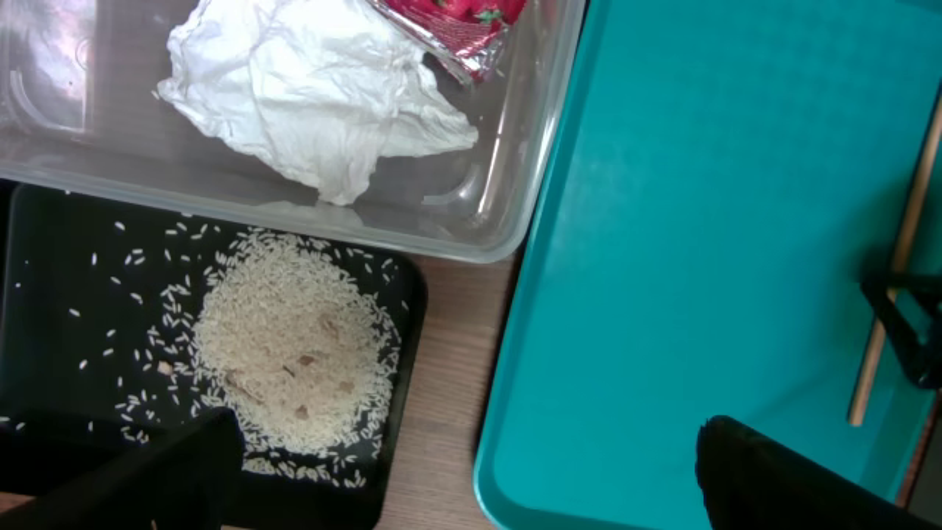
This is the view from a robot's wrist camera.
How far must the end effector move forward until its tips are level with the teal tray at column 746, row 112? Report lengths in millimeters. 247 millimeters
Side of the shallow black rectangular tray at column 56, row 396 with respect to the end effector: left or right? Left
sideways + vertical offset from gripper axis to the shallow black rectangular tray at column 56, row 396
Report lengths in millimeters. 271 millimeters to the left and 140 millimeters down
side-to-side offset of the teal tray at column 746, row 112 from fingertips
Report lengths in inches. 6.9 inches to the right
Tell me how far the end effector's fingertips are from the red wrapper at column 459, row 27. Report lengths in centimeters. 22.9 centimeters
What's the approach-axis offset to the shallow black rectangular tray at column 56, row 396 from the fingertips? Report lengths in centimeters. 16.8 centimeters
